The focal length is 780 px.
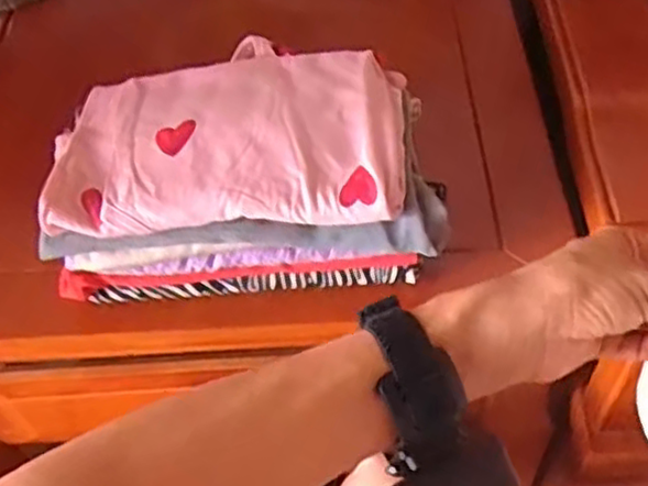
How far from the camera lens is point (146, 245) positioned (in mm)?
590

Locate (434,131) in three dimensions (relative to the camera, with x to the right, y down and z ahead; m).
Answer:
(0.109, -0.110, 0.767)

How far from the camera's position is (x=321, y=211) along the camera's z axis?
1.851 feet

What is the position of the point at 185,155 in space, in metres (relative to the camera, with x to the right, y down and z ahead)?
(-0.103, -0.065, 0.589)

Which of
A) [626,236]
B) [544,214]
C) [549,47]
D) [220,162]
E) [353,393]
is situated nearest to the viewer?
[353,393]

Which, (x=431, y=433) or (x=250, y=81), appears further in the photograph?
(x=250, y=81)

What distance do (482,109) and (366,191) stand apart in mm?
267

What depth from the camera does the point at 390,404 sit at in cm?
34.1

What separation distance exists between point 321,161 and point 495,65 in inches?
12.55

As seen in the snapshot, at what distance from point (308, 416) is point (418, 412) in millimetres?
50

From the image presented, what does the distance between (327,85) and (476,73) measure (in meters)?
0.254

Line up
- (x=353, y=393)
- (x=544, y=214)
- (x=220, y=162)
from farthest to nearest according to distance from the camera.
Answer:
(x=544, y=214) → (x=220, y=162) → (x=353, y=393)

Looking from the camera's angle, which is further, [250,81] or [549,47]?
[549,47]

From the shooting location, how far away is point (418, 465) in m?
0.361

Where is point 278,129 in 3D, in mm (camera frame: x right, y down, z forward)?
(-34, -85, 587)

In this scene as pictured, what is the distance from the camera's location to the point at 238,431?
12.62 inches

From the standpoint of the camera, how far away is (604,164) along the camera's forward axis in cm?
66.0

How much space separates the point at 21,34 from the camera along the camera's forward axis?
89.5 centimetres

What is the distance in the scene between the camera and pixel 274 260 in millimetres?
610

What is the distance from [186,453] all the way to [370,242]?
30.0cm

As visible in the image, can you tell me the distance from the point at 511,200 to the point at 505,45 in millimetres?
213

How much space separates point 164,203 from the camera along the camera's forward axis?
0.574 m

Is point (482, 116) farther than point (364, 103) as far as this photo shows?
Yes
